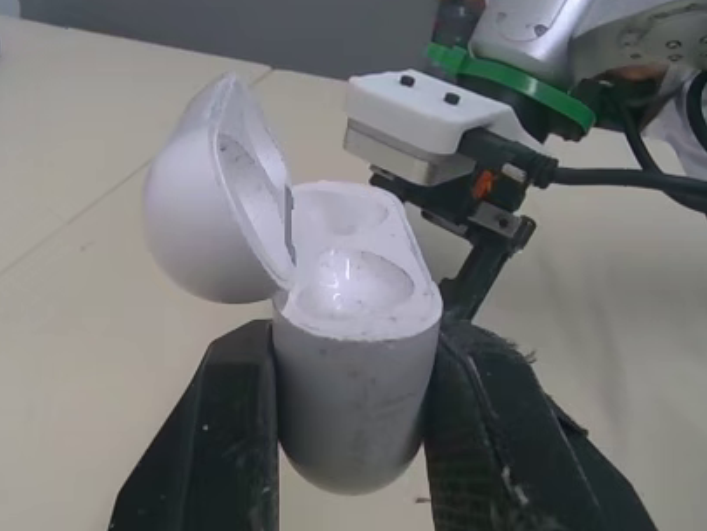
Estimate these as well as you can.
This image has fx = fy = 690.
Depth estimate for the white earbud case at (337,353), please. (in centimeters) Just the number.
7.7
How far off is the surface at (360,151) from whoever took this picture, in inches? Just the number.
10.9
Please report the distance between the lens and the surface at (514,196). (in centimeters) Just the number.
28.2
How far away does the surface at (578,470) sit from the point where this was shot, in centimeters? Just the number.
6.6
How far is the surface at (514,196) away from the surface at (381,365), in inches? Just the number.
8.5
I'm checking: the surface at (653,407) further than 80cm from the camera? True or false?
False.
